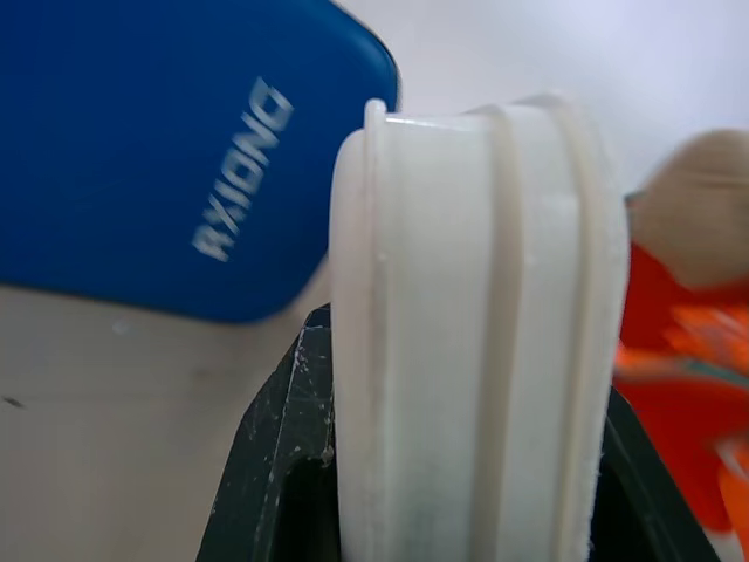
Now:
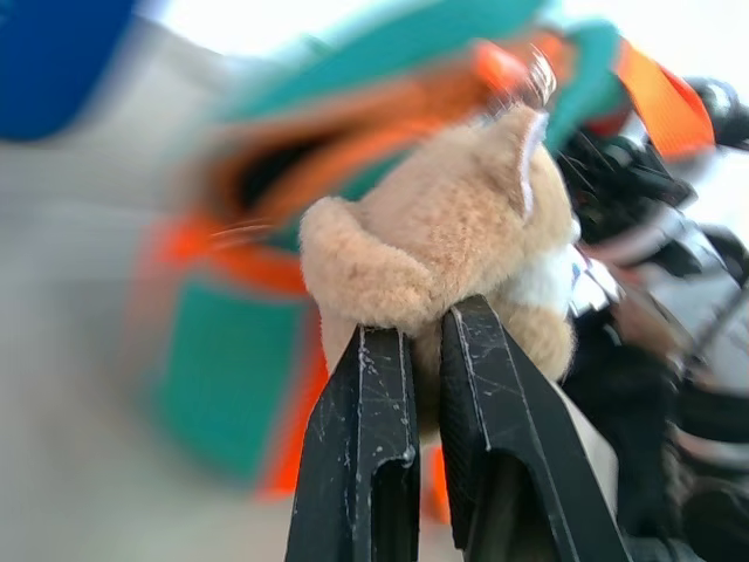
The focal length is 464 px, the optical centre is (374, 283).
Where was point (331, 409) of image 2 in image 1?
on the gripper
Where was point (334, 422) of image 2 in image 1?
on the gripper
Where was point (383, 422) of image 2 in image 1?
on the gripper
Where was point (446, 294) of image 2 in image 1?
moved
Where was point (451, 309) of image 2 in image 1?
moved
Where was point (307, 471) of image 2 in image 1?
on the gripper
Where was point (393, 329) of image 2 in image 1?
moved
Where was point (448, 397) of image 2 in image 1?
on the gripper
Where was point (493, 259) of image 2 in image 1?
moved
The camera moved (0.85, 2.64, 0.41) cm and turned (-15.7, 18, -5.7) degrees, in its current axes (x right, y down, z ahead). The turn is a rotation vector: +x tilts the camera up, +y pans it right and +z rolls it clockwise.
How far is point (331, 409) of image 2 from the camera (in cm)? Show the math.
In image 1: it moves with the camera, so can't triangulate
Depth by eye ≈ 6.5 cm
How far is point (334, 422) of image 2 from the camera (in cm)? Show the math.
In image 1: it moves with the camera, so can't triangulate
Depth by eye ≈ 6.3 cm
